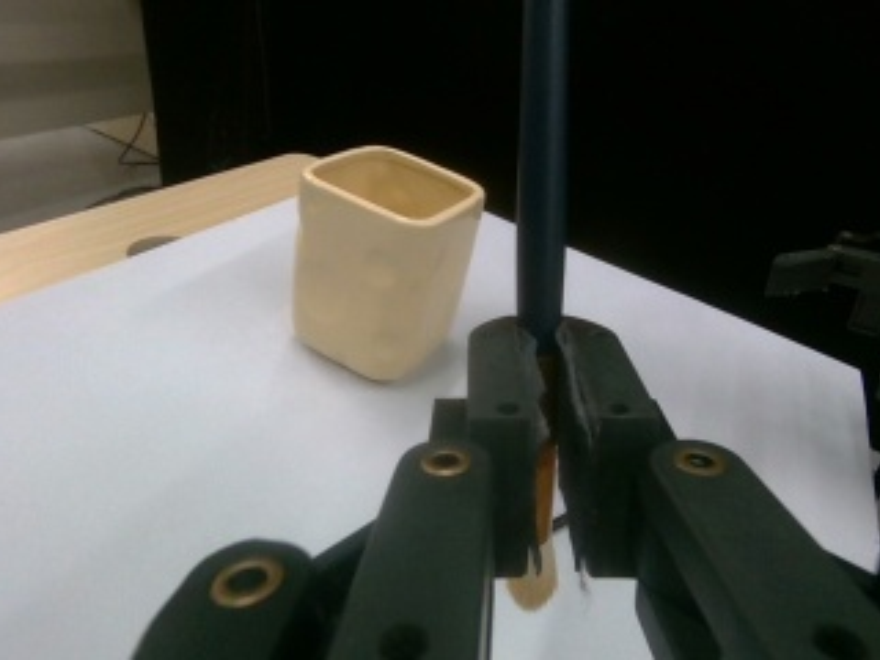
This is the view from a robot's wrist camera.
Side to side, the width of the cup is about 95 mm.
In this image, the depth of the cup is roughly 299 mm.
